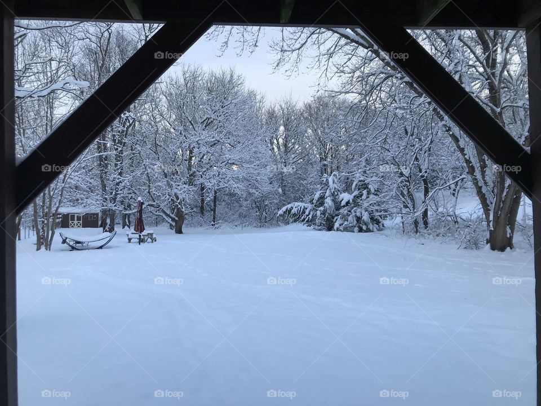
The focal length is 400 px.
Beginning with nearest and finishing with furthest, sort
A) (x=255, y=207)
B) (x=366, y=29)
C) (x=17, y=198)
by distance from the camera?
1. (x=17, y=198)
2. (x=366, y=29)
3. (x=255, y=207)

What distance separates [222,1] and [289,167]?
20.5 meters

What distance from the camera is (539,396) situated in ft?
7.69

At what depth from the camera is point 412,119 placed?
10141 millimetres

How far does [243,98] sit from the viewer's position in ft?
64.8

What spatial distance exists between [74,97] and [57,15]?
12.9m

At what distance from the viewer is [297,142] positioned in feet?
80.7

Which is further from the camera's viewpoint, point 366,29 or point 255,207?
point 255,207

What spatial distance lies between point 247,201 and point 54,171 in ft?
64.8

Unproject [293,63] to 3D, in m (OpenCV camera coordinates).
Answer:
(0.56, -3.42, 9.83)

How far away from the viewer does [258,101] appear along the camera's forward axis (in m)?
24.3

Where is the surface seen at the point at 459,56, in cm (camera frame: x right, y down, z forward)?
(436, -339, 926)

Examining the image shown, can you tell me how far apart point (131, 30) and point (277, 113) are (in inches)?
445

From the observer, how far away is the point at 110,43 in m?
15.3

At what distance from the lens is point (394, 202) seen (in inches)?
539

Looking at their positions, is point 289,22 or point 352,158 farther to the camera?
point 352,158

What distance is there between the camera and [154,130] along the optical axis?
59.4ft

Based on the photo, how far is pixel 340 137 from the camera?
14039 mm

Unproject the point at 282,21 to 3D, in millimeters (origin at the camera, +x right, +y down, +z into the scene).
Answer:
(81, -1213, 2682)

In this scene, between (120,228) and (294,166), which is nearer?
(120,228)

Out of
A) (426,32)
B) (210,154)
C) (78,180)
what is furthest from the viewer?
(210,154)

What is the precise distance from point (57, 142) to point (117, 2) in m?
0.96

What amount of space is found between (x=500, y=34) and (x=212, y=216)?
51.0 ft
